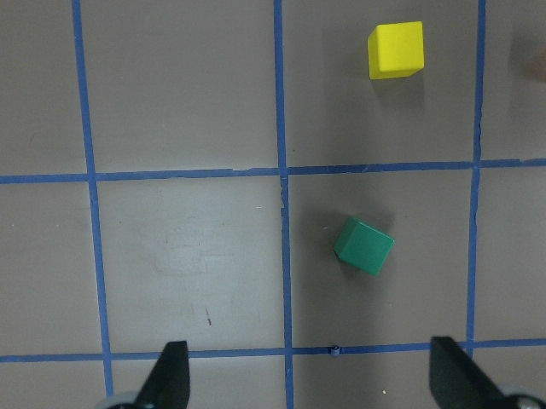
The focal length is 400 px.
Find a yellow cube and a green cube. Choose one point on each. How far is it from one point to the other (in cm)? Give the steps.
Yellow cube: pixel (395, 44), depth ≈ 42.9 cm
Green cube: pixel (363, 246), depth ≈ 45.3 cm
Gap in the image plane ≈ 22.4 cm
Depth gap = 45.3 − 42.9 = 2.4 cm
Distance = √(gap in the image plane² + depth gap²) = √(22.4² + 2.4²) = 22.5 cm
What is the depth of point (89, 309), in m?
0.51
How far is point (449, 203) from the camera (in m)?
0.50
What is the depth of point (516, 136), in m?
0.49
